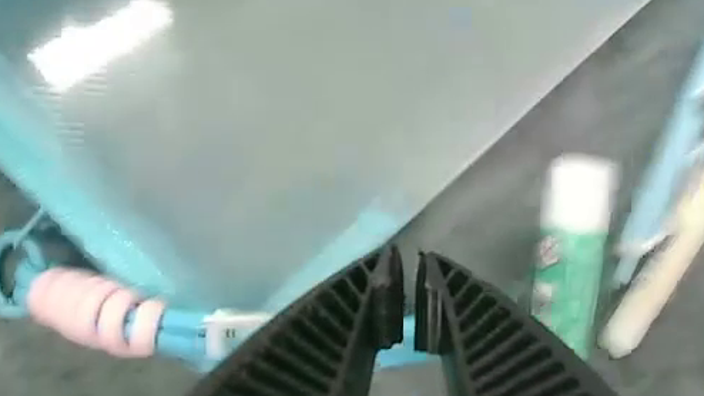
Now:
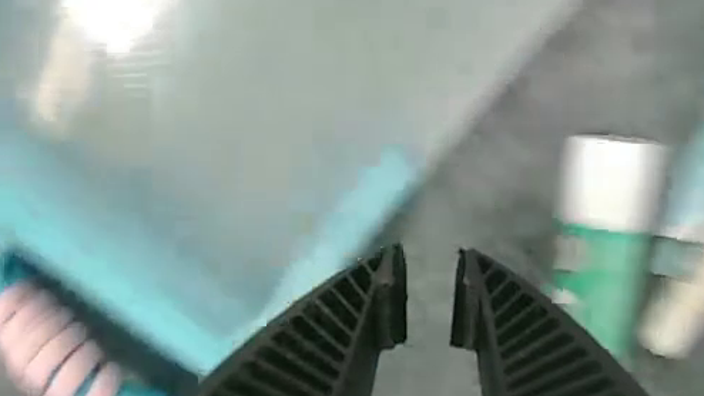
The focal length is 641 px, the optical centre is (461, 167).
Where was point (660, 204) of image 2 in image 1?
[615, 223]
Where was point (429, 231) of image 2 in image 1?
[435, 235]
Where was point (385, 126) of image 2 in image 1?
[406, 146]
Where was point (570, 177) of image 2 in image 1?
[547, 197]
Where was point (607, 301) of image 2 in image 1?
[578, 292]
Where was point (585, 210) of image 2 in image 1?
[560, 220]
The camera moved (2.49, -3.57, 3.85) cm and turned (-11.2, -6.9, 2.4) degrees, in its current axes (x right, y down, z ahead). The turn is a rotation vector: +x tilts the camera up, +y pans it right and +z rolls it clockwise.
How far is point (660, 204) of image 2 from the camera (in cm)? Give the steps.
In image 1: (615, 223)
Lens distortion: small
Without the rotation = (615, 223) rotated by (11.2, 6.9, -2.4) degrees = (700, 88)
Disparity in y = 88 − 204 = -116 px
Pixels from centre = 88 − 167 = -79 px
Depth = (focal length × move down − pixels from centre × move ahead) / disparity = (641 × (-3.57) − (-79) × 3.85) / (-116) = (-2288.37 − (-304.15)) / (-116) = -1984.22 / (-116) = 17.1 cm
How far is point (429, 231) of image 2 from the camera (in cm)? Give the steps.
In image 1: (435, 235)
Lens distortion: small
Without the rotation = (435, 235) rotated by (11.2, 6.9, -2.4) degrees = (513, 109)
Disparity in y = 109 − 231 = -122 px
Pixels from centre = 109 − 167 = -58 px
Depth = (focal length × move down − pixels from centre × move ahead) / disparity = (641 × (-3.57) − (-58) × 3.85) / (-122) = (-2288.37 − (-223.3)) / (-122) = -2065.07 / (-122) = 16.9 cm
